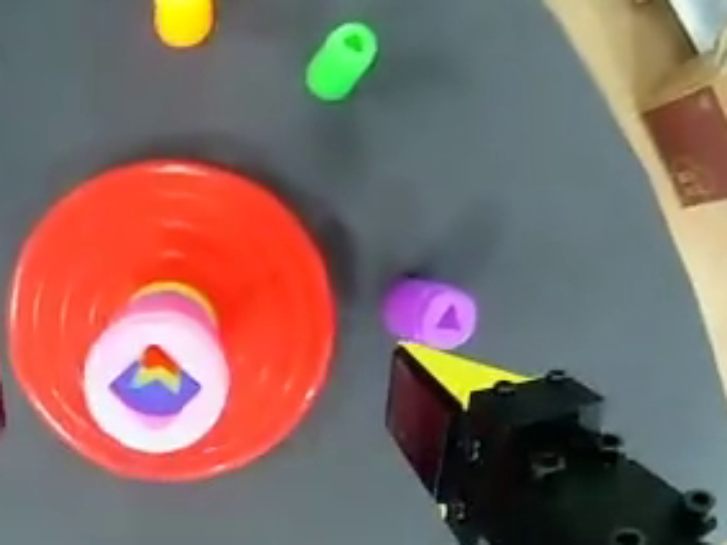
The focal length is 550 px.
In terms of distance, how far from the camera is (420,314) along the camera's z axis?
27.6cm

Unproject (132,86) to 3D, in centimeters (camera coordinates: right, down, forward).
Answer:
(-12.5, -10.1, 26.4)

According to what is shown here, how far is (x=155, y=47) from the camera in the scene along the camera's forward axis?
26.7cm

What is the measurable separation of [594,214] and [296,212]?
8.09 inches

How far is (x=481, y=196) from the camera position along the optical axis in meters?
0.325

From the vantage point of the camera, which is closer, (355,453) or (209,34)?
(209,34)

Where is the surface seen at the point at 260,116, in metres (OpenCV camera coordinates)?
(-0.055, -0.085, 0.286)

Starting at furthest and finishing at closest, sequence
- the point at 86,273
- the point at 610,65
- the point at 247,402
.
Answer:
the point at 610,65 > the point at 247,402 > the point at 86,273

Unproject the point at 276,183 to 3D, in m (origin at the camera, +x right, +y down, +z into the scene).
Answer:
(-0.047, -0.048, 0.290)

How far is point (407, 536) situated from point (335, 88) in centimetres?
27.8

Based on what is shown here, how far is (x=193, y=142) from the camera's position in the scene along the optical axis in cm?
27.6

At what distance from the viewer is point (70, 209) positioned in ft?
0.792

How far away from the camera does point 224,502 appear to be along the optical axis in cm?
29.2

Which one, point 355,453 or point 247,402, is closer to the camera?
point 247,402

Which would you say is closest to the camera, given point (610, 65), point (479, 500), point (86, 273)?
point (479, 500)

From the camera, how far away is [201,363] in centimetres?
17.2

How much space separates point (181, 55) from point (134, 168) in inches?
2.93

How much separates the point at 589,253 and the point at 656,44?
1370 mm

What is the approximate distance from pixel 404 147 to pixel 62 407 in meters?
0.237

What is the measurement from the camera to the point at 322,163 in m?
0.297

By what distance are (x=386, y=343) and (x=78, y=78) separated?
0.756 ft

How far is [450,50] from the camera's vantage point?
31.6 centimetres
